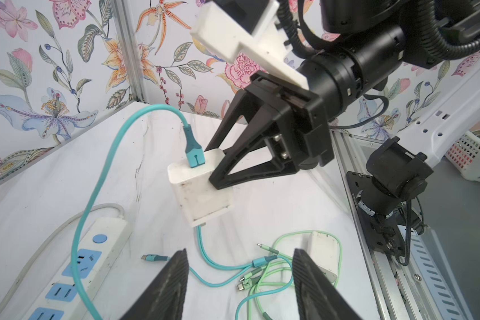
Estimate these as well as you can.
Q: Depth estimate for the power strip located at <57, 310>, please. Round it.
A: 22cm or so.
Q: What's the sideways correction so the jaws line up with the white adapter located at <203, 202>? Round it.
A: From here, 3cm left.
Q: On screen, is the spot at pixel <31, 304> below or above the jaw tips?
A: The spot at pixel <31, 304> appears below the jaw tips in the frame.
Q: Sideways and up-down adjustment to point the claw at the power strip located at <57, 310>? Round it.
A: 21cm left and 16cm down, roughly.
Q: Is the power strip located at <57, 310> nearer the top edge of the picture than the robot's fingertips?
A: No.
